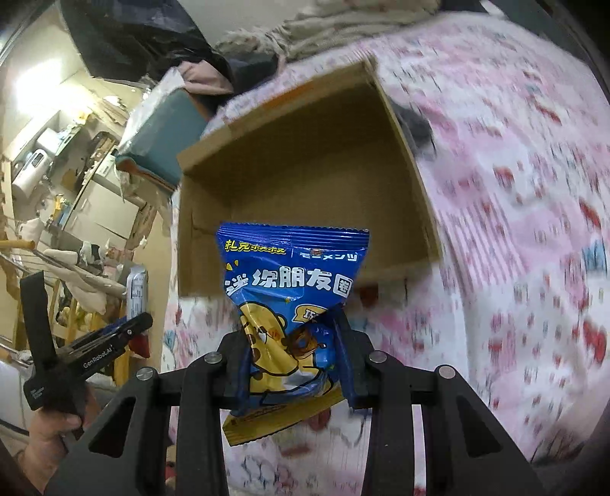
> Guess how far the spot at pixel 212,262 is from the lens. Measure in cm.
Its depth is about 32.3 cm.
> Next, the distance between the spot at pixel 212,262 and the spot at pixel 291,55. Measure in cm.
They're about 92.7 cm apart.
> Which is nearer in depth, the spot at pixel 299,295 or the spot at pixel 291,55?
The spot at pixel 299,295 is closer to the camera.
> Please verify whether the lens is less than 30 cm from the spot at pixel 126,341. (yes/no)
Yes
